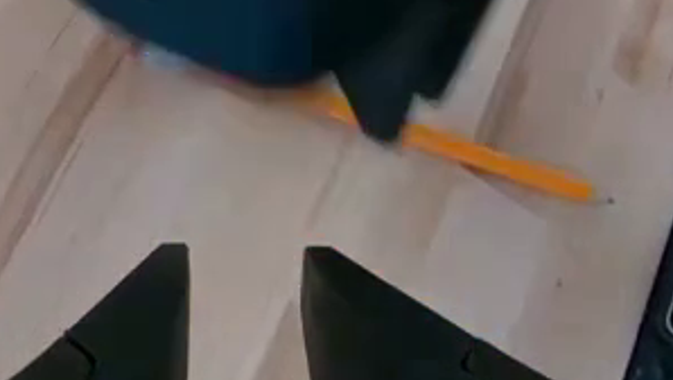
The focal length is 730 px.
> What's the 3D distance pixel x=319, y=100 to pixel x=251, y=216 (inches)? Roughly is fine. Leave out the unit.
2
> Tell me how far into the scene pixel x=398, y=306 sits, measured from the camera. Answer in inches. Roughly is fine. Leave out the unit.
3
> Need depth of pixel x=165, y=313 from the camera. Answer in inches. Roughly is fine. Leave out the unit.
3
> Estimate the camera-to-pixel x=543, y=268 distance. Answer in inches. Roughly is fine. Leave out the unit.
11
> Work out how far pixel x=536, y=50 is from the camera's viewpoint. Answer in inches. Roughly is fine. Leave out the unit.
12
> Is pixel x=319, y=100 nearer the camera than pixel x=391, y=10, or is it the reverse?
pixel x=391, y=10
